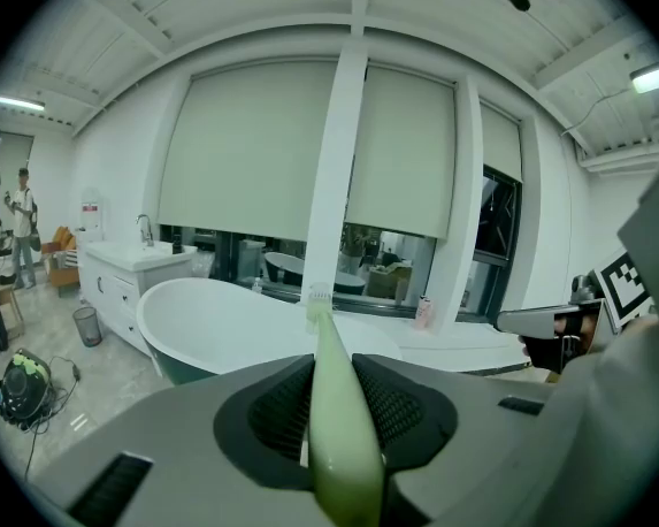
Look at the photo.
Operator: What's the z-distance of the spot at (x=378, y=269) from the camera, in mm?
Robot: Looks like 1455 millimeters.
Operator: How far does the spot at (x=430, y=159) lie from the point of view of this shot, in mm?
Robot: Around 1048 millimeters.
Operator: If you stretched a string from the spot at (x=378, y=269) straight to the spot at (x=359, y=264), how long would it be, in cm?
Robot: They're about 17.9 centimeters apart.
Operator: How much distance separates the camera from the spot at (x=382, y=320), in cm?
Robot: Somewhere near 129.3 centimeters.
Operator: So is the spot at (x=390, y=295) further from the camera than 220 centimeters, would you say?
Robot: no
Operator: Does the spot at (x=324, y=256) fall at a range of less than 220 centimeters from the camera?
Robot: yes
